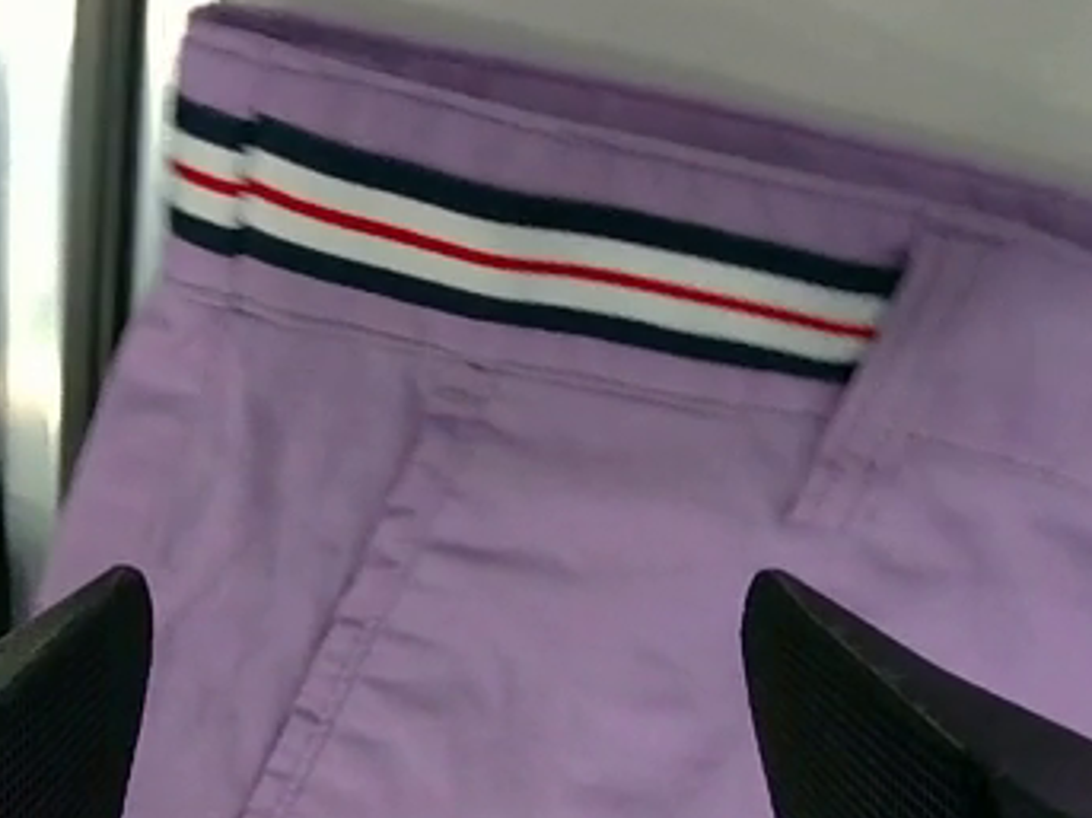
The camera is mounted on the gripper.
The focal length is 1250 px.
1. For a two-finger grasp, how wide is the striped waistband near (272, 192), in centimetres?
1.9
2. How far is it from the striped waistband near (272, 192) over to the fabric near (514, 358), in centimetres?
4.2
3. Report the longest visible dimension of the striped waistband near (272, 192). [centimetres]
10.0
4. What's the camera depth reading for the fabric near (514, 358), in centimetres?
18.2
